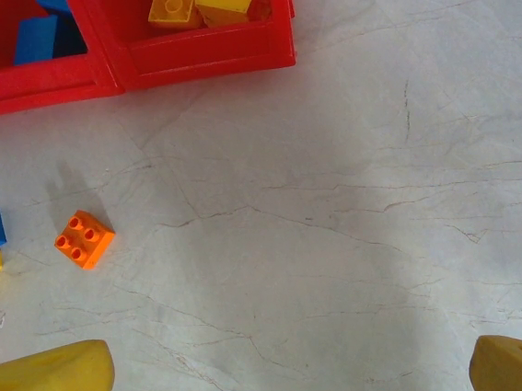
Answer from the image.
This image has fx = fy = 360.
In a photo editor, should I drag the yellow lego located at x=175, y=16 right or left to bring it horizontally closer to the small orange brick located at x=85, y=238?
a. left b. right
a.
Assuming x increases rightward, does the yellow lego located at x=175, y=16 have a larger x-coordinate than the image's centre pixel?
a. no b. yes
a.
I want to add a text label beside the small orange brick located at x=85, y=238 on its side away from the gripper. Should it go to the right or left of the small orange brick located at x=85, y=238?
a. left b. right
a.
